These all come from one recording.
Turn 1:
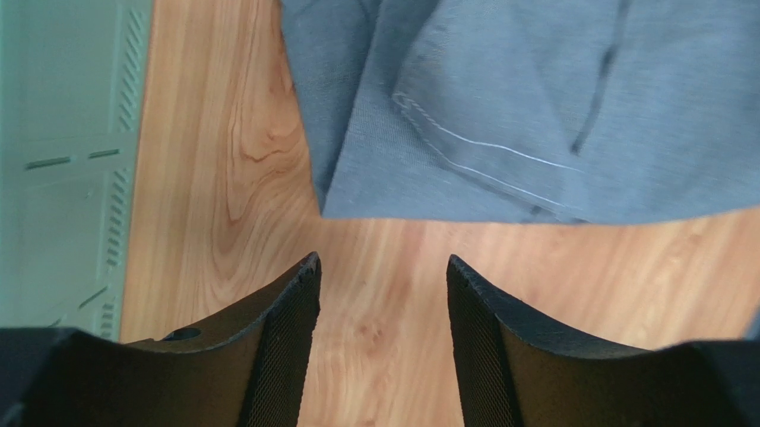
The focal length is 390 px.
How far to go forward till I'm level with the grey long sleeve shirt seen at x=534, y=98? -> 9.5 cm
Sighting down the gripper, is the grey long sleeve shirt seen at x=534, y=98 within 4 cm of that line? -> no
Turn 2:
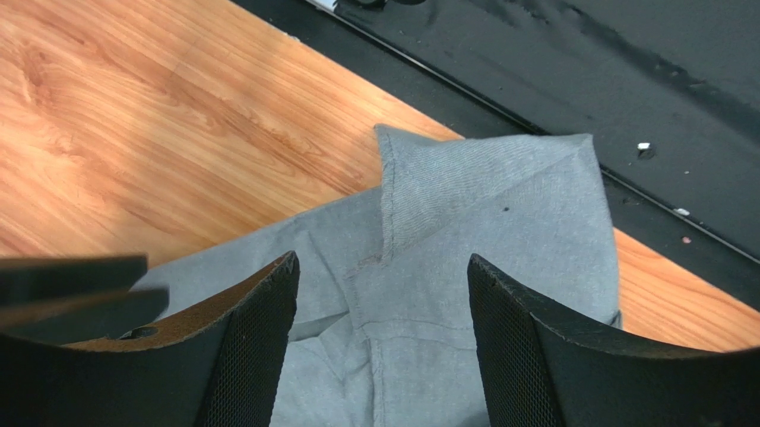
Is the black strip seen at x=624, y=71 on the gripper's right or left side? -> right
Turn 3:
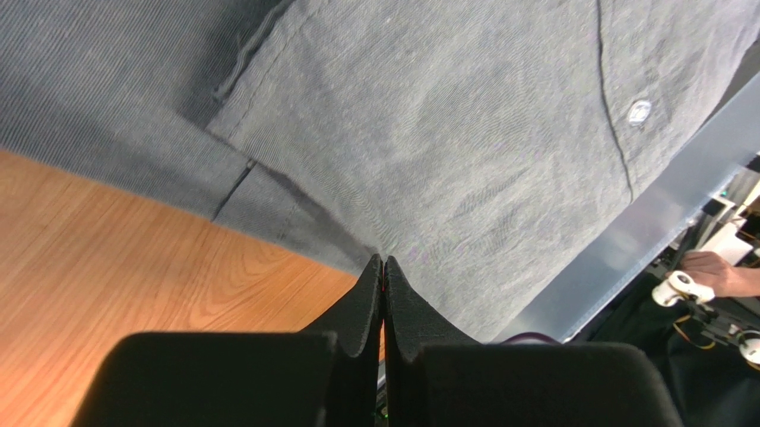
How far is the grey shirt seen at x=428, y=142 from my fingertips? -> 5.7 cm
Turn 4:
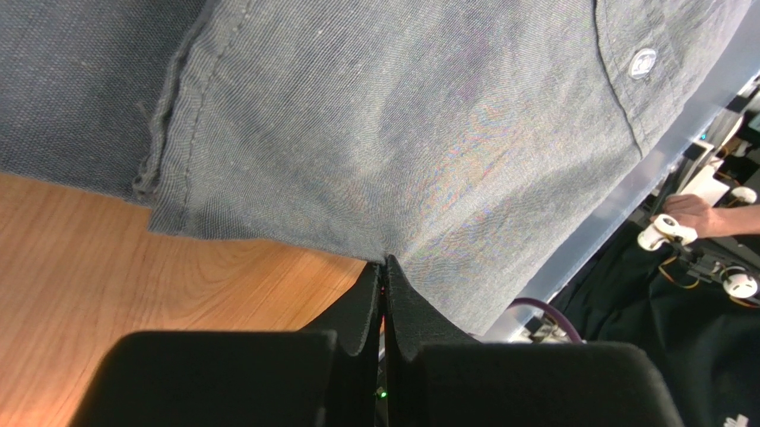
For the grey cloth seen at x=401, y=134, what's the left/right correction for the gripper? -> right 0.6 cm
